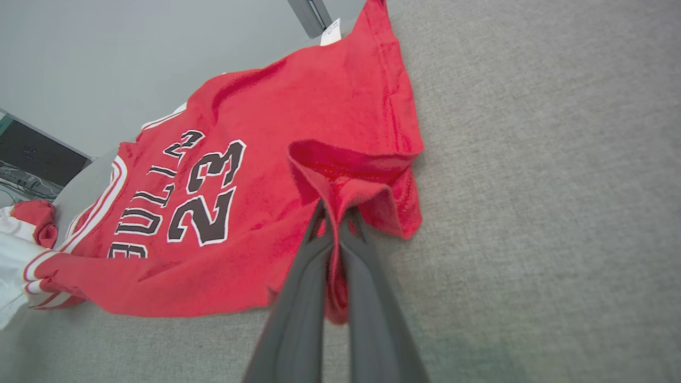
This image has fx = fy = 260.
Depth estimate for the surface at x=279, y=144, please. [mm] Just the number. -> 203
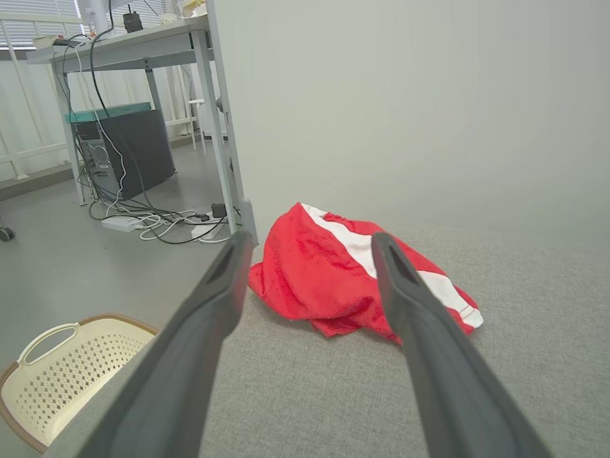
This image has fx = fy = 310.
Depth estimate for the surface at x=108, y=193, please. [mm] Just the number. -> 1823
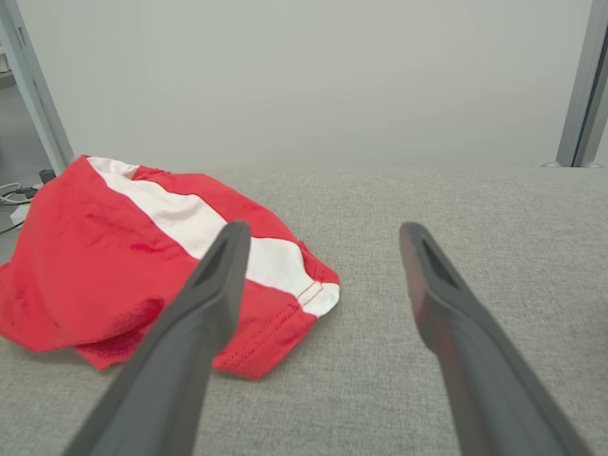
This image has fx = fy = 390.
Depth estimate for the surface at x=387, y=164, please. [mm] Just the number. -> 716
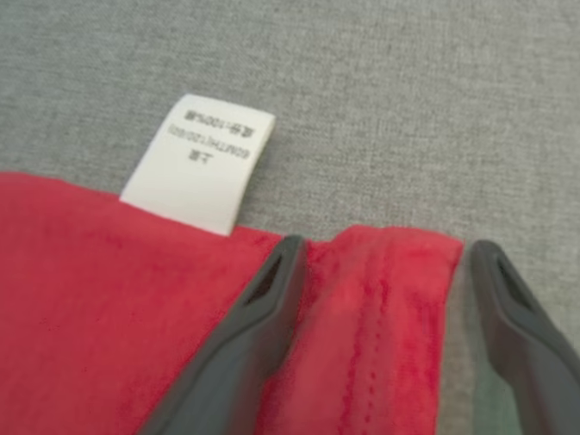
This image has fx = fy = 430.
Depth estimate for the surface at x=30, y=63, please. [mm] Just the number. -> 132
